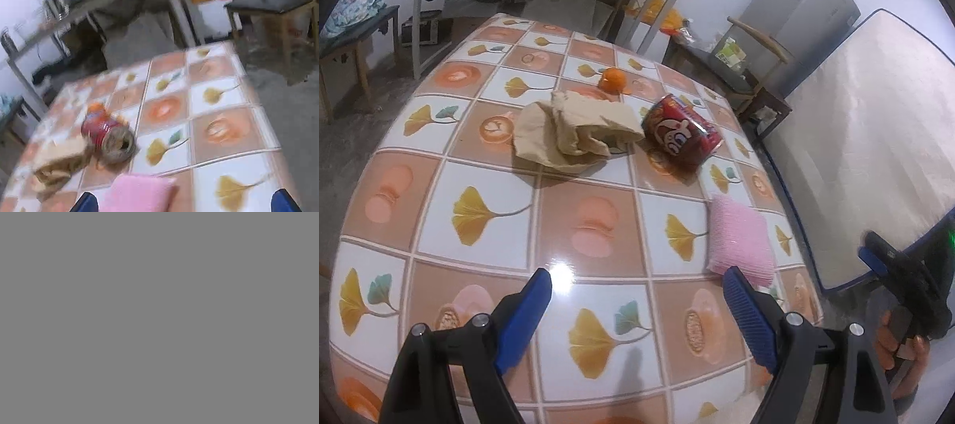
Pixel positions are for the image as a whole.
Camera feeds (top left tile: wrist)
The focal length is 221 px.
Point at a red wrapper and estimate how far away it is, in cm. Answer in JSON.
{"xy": [108, 134], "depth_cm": 30.8}
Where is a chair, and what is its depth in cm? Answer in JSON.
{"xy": [274, 5], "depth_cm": 83.7}
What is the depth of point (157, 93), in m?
0.457
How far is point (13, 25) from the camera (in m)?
1.521
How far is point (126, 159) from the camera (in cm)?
34.5
